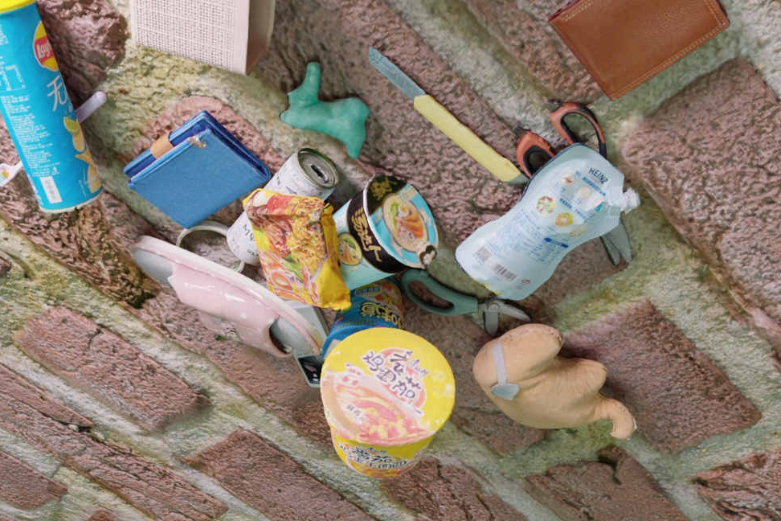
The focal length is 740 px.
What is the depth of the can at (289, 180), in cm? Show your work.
Edge pixels: (232, 252), (327, 158)
Real span across the line of sight ≈ 14.8 cm
Span in pixels = √((327 − 232)² + (252 − 158)²) = 134 px
Distance from the camera = focal length × real span / span in pixels = 740 × 14.8 / 134 = 81.7 cm
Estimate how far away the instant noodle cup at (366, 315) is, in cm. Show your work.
Edge pixels: (322, 346), (403, 313)
Real span across the line of sight ≈ 10.3 cm
Span in pixels = √((403 − 322)² + (346 − 313)²) = 87 px
Distance from the camera = focal length × real span / span in pixels = 740 × 10.3 / 87 = 87.6 cm
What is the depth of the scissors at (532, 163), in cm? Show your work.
Edge pixels: (574, 102), (614, 265)
Real span across the line of sight ≈ 17.8 cm
Span in pixels = √((614 − 574)² + (265 − 102)²) = 168 px
Distance from the camera = focal length × real span / span in pixels = 740 × 17.8 / 168 = 78.4 cm
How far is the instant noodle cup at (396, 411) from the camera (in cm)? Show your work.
Edge pixels: (387, 327), (387, 477)
Real span across the line of sight ≈ 15.9 cm
Span in pixels = 477 − 327 = 150 px
Distance from the camera = focal length × real span / span in pixels = 740 × 15.9 / 150 = 78.4 cm
